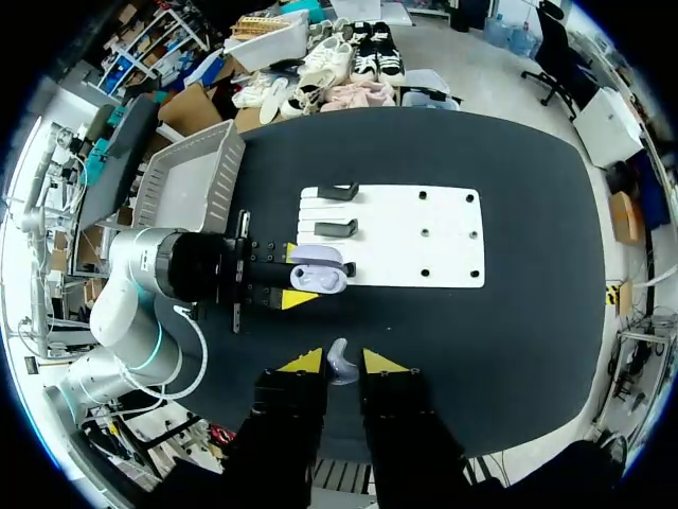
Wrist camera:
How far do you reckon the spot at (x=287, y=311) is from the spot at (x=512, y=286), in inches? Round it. 15 inches
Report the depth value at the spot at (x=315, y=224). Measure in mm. 329 millimeters
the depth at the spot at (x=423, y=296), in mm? 320 millimeters
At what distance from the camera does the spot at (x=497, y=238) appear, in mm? 302 millimeters
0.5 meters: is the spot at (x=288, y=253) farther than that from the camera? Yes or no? no
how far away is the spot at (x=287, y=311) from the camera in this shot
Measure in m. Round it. 0.36 meters
